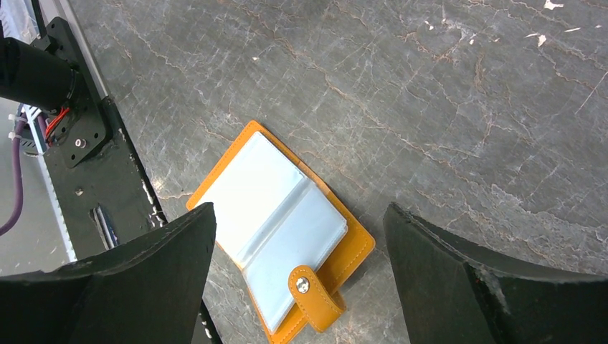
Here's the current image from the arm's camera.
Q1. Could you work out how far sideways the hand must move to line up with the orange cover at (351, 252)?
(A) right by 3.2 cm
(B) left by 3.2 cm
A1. (A) right by 3.2 cm

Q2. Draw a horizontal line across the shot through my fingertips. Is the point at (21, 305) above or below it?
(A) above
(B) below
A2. (B) below

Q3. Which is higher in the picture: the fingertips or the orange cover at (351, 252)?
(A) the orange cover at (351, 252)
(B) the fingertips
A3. (B) the fingertips

